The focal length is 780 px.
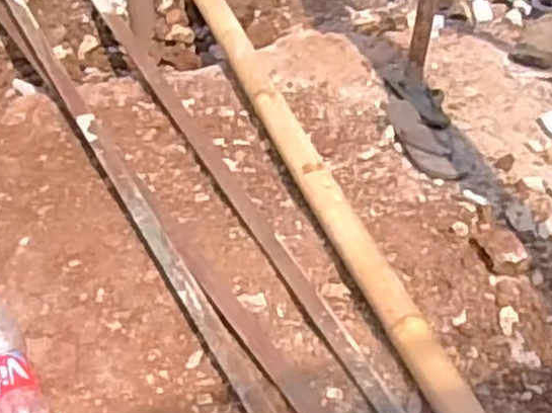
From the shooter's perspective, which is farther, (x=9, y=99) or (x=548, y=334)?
(x=9, y=99)

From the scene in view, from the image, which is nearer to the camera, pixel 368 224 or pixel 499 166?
pixel 368 224

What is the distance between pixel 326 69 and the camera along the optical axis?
1882mm

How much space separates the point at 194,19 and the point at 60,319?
102.7 centimetres

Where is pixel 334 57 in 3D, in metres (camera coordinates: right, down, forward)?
(0.141, -0.361, 1.914)

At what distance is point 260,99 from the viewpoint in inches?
65.70

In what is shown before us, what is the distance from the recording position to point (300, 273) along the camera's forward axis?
54.49 inches

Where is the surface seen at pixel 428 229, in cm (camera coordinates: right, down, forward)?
(28.5, 4.3, 147.7)

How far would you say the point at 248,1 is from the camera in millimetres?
2067

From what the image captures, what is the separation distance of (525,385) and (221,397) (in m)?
0.48

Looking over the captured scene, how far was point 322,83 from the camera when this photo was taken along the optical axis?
184.1cm

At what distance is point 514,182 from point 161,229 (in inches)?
28.59

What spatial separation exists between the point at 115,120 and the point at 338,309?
702 millimetres

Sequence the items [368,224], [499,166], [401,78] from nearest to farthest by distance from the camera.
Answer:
[368,224] < [499,166] < [401,78]

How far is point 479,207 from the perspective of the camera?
4.930 ft

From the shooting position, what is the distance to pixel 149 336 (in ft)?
4.41

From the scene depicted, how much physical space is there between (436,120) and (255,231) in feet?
1.74

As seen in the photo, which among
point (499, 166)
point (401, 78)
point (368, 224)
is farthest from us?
point (401, 78)

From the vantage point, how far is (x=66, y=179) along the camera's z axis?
5.308 ft

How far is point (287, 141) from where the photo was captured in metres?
1.59

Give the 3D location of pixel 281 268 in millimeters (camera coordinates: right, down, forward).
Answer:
(9, 112, 1403)

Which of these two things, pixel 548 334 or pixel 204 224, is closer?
pixel 548 334

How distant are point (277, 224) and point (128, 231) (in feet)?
0.95
